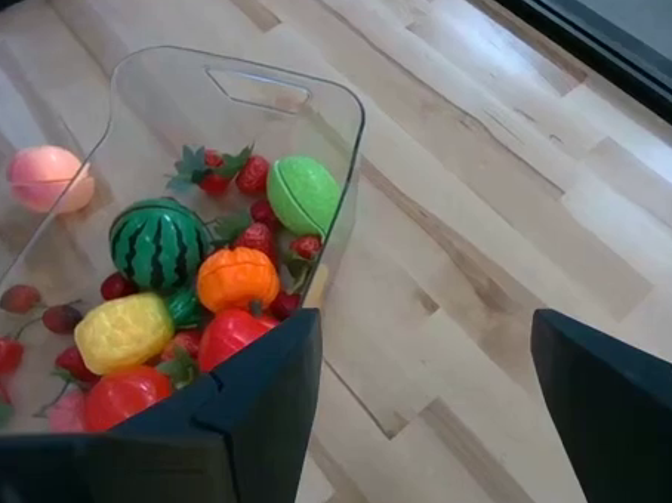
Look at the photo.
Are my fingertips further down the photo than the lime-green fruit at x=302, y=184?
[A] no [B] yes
B
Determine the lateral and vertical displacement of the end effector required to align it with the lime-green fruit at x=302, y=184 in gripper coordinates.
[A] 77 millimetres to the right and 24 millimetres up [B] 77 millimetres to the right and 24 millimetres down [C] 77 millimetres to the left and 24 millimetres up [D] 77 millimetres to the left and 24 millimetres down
D
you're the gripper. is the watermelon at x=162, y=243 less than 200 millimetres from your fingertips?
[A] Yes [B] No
B
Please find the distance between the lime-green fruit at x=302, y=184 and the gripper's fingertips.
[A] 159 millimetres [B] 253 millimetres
B
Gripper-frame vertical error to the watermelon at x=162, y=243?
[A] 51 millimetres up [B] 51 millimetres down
B
